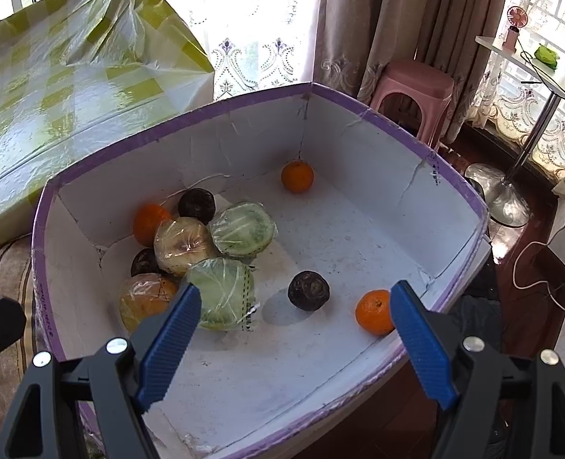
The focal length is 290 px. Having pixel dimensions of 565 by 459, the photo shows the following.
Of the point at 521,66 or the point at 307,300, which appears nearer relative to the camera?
the point at 307,300

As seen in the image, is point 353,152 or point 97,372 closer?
point 97,372

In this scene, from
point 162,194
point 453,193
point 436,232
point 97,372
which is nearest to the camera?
point 97,372

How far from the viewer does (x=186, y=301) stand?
0.10 metres

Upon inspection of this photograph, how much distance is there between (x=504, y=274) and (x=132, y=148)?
4.240 ft

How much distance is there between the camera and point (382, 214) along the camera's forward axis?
0.32 m

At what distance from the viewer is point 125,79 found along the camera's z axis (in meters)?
0.31

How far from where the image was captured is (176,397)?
0.21 m

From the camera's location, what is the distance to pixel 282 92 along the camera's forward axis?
0.954 feet

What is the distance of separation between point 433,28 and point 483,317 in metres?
1.31

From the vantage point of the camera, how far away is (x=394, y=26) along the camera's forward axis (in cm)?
79.4

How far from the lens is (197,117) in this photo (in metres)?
0.26

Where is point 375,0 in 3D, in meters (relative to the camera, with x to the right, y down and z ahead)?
(0.309, -0.775, 0.730)

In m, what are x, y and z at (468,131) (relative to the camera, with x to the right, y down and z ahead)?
(1.069, -0.553, 1.367)

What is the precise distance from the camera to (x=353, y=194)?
1.115 ft

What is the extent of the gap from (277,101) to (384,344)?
0.27 metres

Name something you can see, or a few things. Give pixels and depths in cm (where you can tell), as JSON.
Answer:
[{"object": "dark fruit", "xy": [308, 290], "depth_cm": 25.3}, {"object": "small stand table", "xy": [549, 89]}, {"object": "pink stool", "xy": [411, 94], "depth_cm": 93.5}]

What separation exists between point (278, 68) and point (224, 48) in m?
0.25
